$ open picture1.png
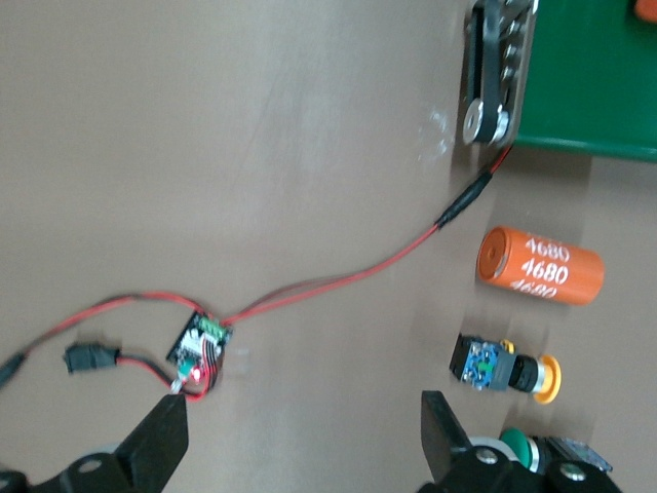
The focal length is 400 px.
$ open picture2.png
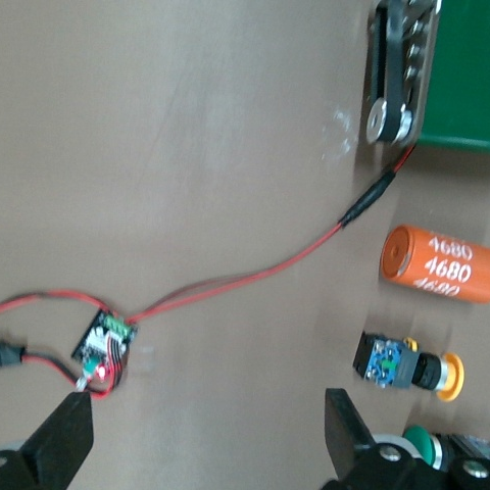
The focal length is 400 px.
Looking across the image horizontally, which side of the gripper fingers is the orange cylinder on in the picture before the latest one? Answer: Right.
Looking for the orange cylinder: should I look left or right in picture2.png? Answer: Right.
